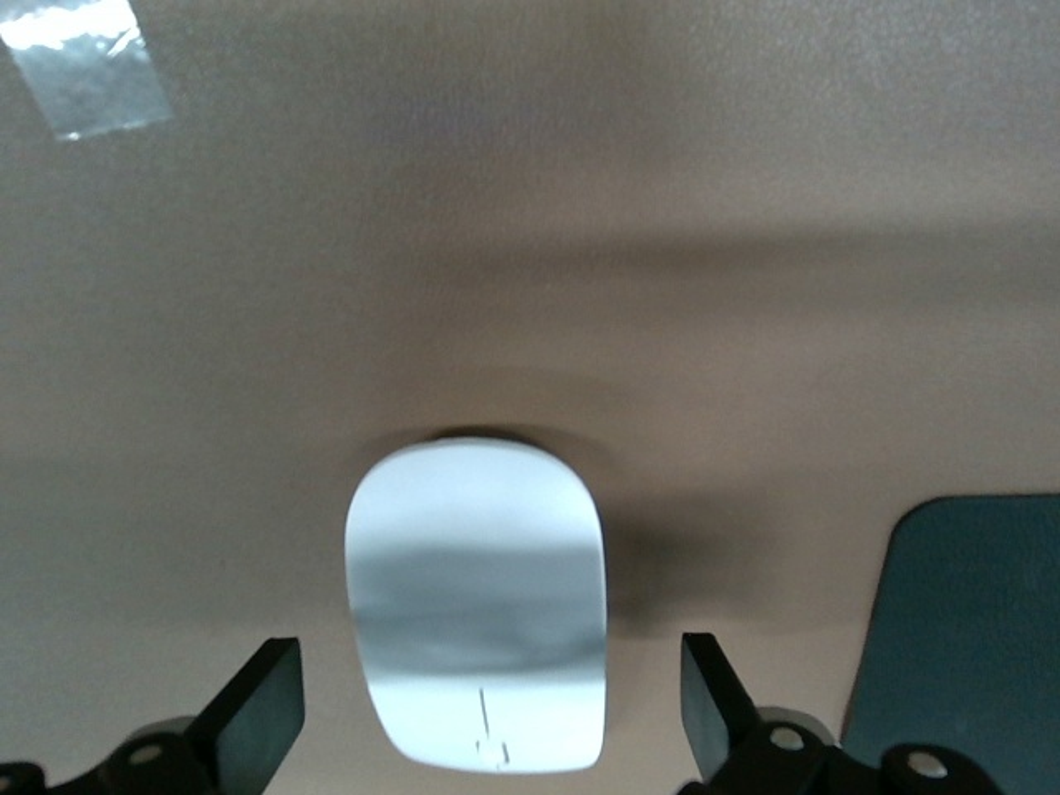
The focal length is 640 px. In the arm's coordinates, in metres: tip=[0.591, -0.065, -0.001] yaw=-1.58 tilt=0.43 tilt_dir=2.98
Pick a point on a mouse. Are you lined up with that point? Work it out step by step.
Mouse: at (476, 580)
Where the gripper would land: (494, 647)
Offset right in the image ≈ -0.002 m
Offset up in the image ≈ 0.027 m
Image right, in the arm's axes = (cos(yaw), sin(yaw)) = (cos(-1.58), sin(-1.58)) = (-0.009, -1.000)
Image up, in the arm's axes = (-sin(yaw), cos(yaw)) = (1.000, -0.009)
Move = offset right · image right + offset up · image up = -0.002 · (-0.009, -1.000) + 0.027 · (1.000, -0.009) = (0.027, 0.002) m
New position = tip + move = (0.591, -0.065) + (0.027, 0.002) = (0.618, -0.063) m
Distance to move = √(0.027² + 0.002²) = 0.027 m
Lined up (within 0.02 m)? 0.027 ≥ 0.02, so no
